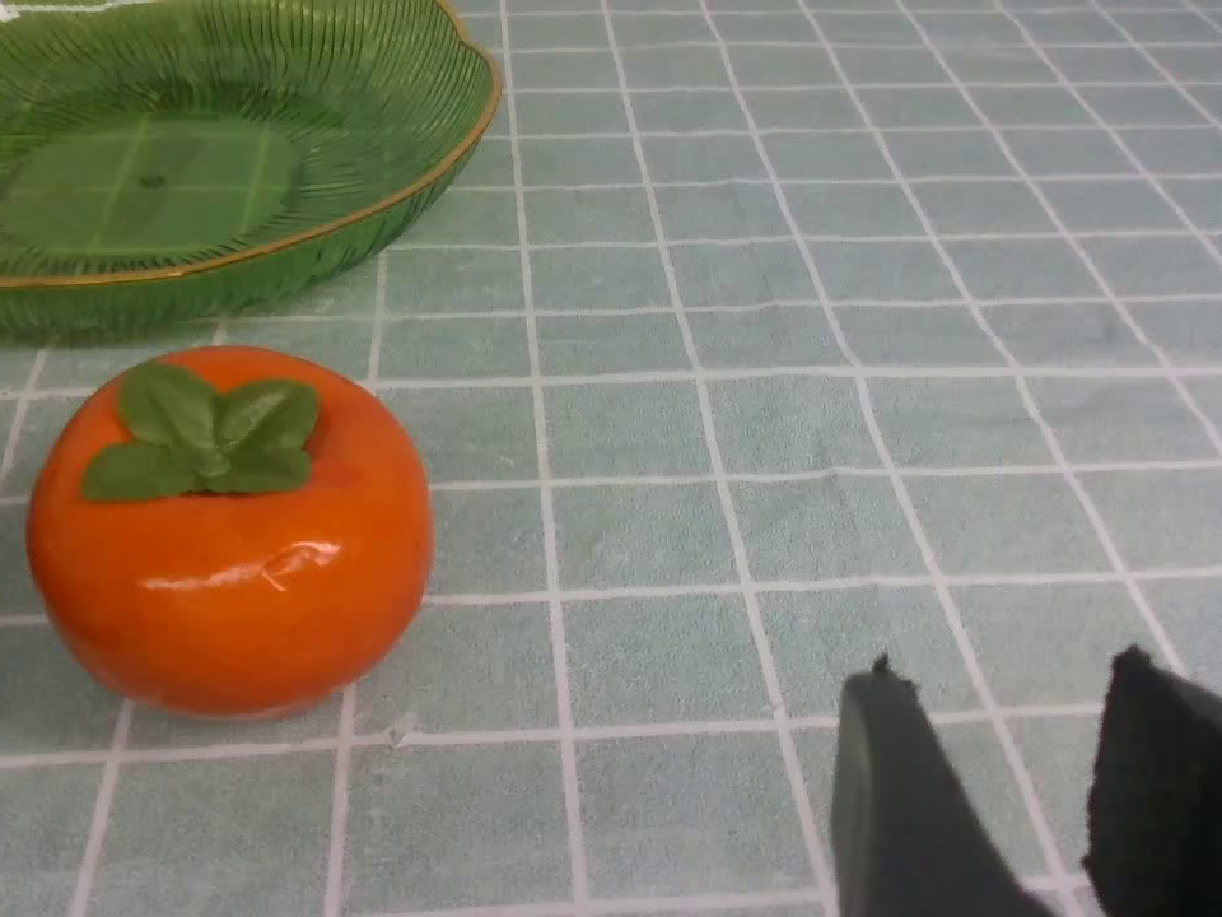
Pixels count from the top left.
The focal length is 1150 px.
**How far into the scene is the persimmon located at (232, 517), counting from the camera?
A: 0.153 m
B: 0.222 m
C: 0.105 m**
B: 0.222 m

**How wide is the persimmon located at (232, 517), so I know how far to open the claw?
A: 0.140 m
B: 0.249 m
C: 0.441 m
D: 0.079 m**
D: 0.079 m

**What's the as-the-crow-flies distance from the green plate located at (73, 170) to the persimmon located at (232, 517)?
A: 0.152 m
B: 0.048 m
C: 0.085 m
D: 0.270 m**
D: 0.270 m

